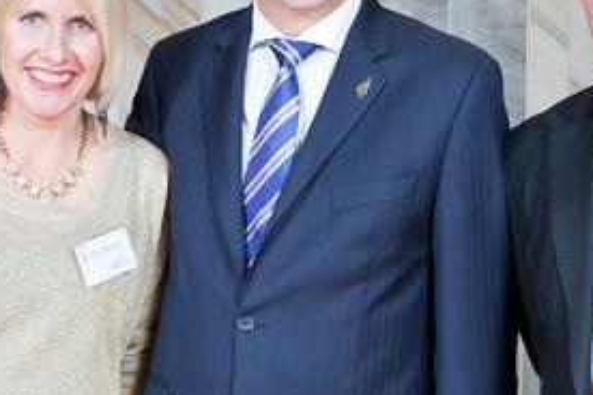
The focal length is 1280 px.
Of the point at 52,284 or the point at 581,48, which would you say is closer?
the point at 52,284

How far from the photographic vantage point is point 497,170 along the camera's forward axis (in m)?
2.00

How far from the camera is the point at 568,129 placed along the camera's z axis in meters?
1.98

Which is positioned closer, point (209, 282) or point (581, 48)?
point (209, 282)

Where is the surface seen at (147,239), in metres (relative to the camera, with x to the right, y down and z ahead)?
(-0.23, 0.07, 2.01)

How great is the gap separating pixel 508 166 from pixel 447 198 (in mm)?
148

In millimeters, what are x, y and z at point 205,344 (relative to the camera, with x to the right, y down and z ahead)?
(-139, 225, 1965)

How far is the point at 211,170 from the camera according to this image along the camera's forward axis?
2001mm

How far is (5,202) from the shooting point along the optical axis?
1.86 metres

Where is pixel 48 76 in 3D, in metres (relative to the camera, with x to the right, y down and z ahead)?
(-0.36, -0.18, 1.89)

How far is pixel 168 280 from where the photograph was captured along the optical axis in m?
2.04

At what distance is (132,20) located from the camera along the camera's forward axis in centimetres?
475

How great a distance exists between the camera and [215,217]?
197 centimetres

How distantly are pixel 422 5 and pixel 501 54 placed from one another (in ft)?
1.14

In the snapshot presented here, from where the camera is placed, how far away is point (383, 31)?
2.05 metres

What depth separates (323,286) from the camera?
6.26 ft

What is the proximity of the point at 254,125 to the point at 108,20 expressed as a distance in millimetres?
284

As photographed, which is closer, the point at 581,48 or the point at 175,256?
the point at 175,256

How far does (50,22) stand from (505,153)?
0.73 metres

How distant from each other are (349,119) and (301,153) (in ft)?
0.30

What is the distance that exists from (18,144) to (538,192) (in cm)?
78
